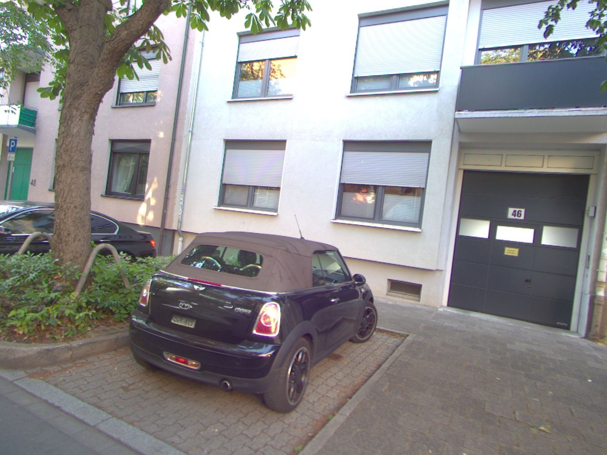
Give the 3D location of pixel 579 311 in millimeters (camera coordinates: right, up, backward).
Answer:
(5435, -1604, -7231)

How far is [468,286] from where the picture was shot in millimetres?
8265

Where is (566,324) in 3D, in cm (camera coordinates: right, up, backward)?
(529, -188, -737)

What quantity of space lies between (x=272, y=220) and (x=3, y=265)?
6.28m

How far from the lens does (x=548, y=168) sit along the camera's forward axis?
7.61m

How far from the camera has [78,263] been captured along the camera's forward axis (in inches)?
172

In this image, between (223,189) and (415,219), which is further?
(223,189)

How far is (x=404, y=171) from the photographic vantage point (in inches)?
336

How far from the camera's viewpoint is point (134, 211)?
40.8 ft

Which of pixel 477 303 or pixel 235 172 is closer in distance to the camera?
pixel 477 303

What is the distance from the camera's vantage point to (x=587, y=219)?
727 cm

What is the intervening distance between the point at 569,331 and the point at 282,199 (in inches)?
272

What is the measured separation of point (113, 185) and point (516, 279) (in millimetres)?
12956

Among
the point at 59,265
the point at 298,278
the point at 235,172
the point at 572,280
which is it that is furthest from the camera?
the point at 235,172

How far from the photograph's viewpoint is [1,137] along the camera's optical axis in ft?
54.8

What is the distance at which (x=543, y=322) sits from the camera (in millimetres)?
7587

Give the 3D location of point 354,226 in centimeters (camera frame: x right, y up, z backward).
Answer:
(121, 1, -886)

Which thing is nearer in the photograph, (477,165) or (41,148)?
(477,165)

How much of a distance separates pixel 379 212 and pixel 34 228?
6.69 meters

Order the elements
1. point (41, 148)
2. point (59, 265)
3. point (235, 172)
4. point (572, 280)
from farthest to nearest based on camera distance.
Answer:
point (41, 148) → point (235, 172) → point (572, 280) → point (59, 265)

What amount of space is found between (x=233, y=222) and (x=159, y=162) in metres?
3.51

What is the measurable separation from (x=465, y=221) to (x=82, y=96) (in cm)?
753

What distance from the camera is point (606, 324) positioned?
21.5 ft
